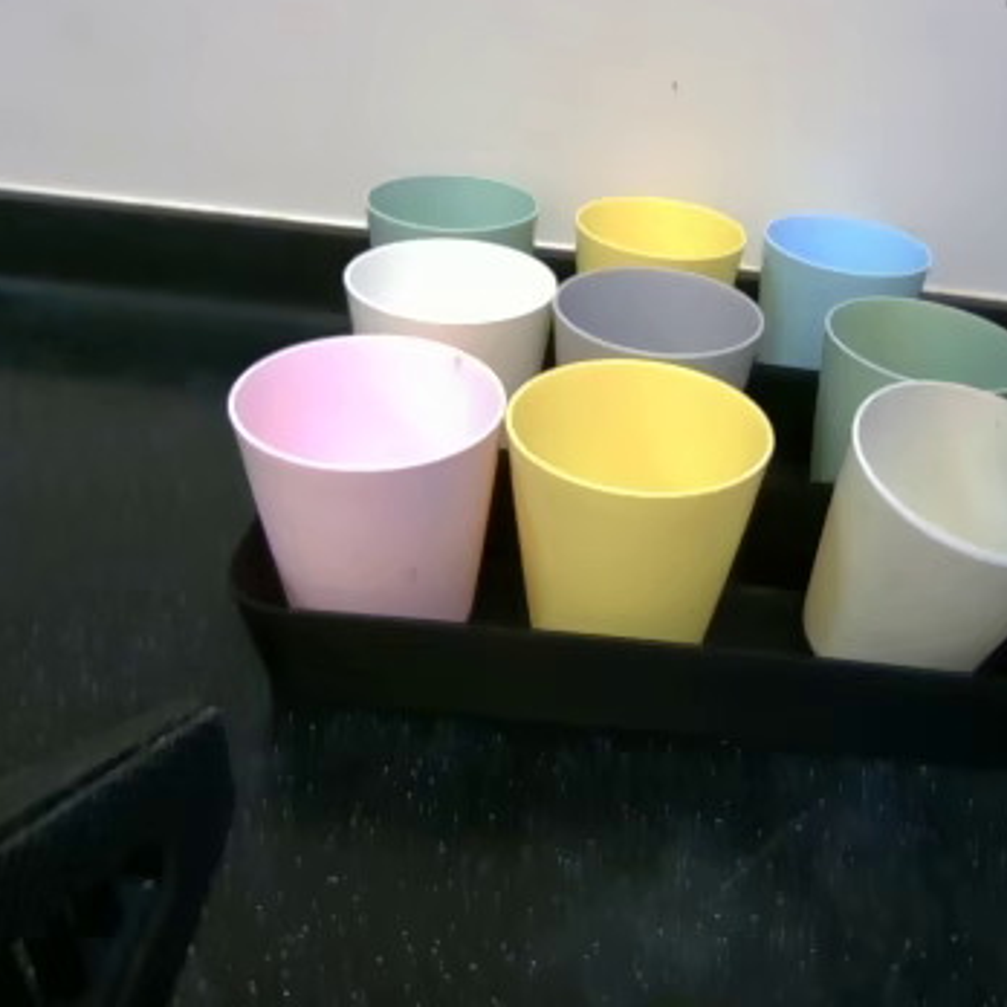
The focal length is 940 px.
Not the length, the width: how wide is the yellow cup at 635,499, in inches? 2.6 inches
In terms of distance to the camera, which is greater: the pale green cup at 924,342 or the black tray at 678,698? The pale green cup
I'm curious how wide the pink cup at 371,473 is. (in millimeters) 64 millimeters
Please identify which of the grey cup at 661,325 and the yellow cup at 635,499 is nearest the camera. The yellow cup
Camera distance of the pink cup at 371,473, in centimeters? 23.4 centimeters
